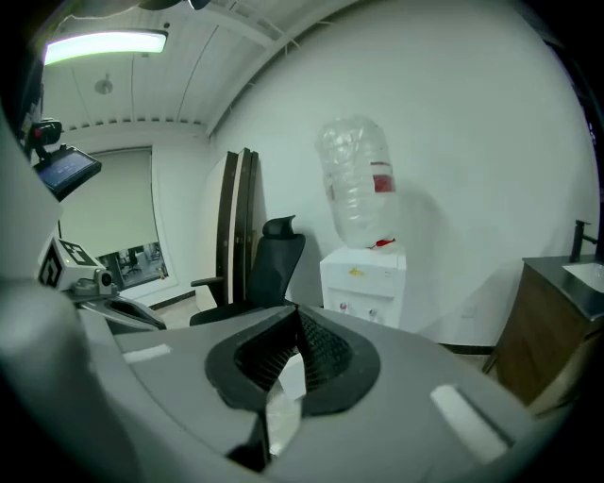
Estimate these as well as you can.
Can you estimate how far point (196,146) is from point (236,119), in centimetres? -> About 91.3 centimetres
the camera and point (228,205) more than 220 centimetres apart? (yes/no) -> No
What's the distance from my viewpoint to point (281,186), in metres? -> About 1.164 metres
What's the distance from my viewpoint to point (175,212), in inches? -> About 65.1 inches
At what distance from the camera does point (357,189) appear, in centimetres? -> About 42.7 centimetres
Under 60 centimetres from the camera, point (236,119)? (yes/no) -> No
